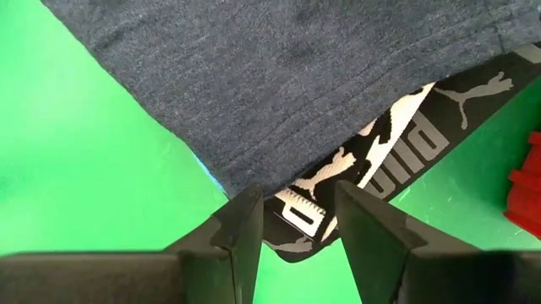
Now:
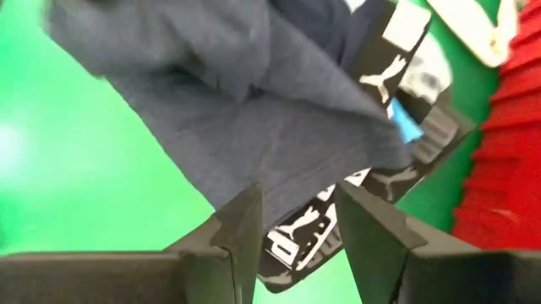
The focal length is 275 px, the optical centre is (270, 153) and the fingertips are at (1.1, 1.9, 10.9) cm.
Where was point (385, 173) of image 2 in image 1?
[456, 88]
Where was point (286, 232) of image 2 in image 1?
[304, 189]
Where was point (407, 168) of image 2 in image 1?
[494, 77]
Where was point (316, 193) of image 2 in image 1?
[348, 132]
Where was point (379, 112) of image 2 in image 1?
out of view
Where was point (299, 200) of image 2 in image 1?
[324, 146]
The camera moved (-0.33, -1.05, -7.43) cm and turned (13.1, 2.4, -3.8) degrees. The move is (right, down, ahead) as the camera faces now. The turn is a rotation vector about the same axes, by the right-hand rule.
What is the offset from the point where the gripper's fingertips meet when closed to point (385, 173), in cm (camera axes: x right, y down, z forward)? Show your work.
In image 1: (456, 88)
Lens distortion: small
Corrected for the turn = (456, 88) rotated by (-13.1, -2.4, 3.8) degrees = (438, 164)
Disparity in x = 438 - 385 = 53 px
Pixels from centre = 438 - 270 = 168 px
Depth = (focal length × move right - pixels from centre × move ahead) / disparity = (275 × (-0.33) - 168 × (-7.43)) / 53 = (-90.75 - (-1248.24)) / 53 = 1157.49 / 53 = 21.8 cm
Right of the camera = (x - centre x) × depth / focal length = (385 - 270) × 21.8 / 275 = 9.1 cm
Down from the camera = (y - centre y) × depth / focal length = (173 - 153) × 21.8 / 275 = 1.6 cm
From the fingertips = (right, down, depth) - fingertips = (9.1, 1.6, 21.8) - (1.1, 1.9, 10.9) = (8.0, -0.3, 10.9) cm
Would the fingertips close on that exact spot? no
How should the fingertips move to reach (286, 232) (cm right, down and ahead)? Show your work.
In image 1: (304, 189)
Lens distortion: small
Corrected for the turn = (304, 189) rotated by (-13.1, -2.4, 3.8) degrees = (289, 258)
Disparity in y = 258 - 232 = 26 px
Pixels from centre = 258 - 153 = 105 px
Depth = (focal length × move down - pixels from centre × move ahead) / disparity = (275 × (-1.05) - 105 × (-7.43)) / 26 = (-288.75 - (-780.15)) / 26 = 491.4 / 26 = 18.9 cm
Right of the camera = (x - centre x) × depth / focal length = (286 - 270) × 18.9 / 275 = 1.1 cm
Down from the camera = (y - centre y) × depth / focal length = (232 - 153) × 18.9 / 275 = 5.4 cm
From the fingertips = (right, down, depth) - fingertips = (1.1, 5.4, 18.9) - (1.1, 1.9, 10.9) = (0.0, 3.5, 8.0) cm
Would the fingertips close on that exact spot? no
